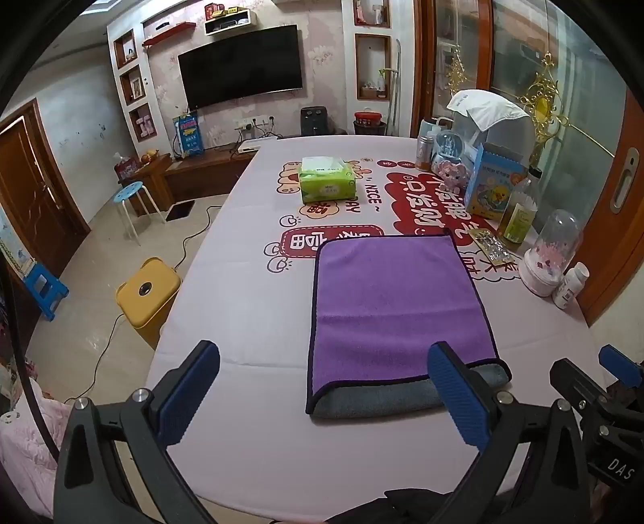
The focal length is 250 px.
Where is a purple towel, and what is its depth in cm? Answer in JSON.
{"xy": [397, 300], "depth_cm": 39.1}
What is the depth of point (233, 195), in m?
0.660
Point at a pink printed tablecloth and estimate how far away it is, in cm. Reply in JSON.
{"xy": [250, 306], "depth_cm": 40.6}
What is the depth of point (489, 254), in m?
0.442
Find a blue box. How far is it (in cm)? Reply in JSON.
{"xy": [497, 185], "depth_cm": 45.9}
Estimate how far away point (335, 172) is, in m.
0.570
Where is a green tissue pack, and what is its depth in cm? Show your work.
Location: (326, 181)
Opposite edges: (298, 181), (355, 176)
Apparent size = √((355 - 298)² + (181 - 176)²) = 57 px
Actual size ≈ 13.6 cm
Distance = focal length · actual size / apparent size = 250 · 13.6 / 57 = 59.6 cm
